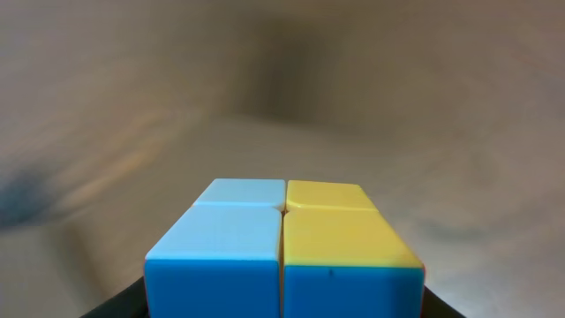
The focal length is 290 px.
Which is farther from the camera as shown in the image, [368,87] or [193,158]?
[193,158]

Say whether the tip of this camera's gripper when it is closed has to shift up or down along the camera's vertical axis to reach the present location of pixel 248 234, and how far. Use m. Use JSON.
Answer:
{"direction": "up", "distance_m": 0.019}

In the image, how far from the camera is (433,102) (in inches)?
8.75

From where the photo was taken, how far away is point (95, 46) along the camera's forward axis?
278 mm

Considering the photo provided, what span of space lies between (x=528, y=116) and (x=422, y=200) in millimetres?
98

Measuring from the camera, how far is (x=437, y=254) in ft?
0.715

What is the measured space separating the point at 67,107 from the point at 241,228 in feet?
1.002

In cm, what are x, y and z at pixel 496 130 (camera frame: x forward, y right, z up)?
(21.3, 16.3, 2.1)

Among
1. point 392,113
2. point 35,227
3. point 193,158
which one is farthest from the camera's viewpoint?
point 35,227

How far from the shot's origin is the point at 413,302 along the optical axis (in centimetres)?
5.1

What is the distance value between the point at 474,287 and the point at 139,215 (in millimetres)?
284

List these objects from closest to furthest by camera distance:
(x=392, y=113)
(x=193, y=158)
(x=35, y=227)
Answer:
(x=392, y=113), (x=193, y=158), (x=35, y=227)

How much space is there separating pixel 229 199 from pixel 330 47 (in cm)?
19.8

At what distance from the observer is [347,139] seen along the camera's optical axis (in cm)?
23.3

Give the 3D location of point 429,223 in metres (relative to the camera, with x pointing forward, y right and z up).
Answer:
(0.220, 0.115, -0.051)

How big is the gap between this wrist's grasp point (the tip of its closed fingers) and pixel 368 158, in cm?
15.6

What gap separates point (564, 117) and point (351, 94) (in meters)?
0.152

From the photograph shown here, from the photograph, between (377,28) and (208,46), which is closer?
(377,28)

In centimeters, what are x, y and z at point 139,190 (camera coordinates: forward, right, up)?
(26.4, -13.0, -3.0)

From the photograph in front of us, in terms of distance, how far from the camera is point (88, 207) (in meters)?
0.273

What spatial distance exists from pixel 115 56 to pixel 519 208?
1.203 ft

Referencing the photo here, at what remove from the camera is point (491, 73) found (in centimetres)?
21.6

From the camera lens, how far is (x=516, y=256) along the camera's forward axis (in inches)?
8.19

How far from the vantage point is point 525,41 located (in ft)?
0.696

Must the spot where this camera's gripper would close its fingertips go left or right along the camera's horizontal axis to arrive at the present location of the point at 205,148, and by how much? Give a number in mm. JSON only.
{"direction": "left", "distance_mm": 66}

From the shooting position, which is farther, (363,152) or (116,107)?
(116,107)

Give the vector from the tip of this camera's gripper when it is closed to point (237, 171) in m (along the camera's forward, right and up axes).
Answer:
(0.153, -0.036, 0.023)
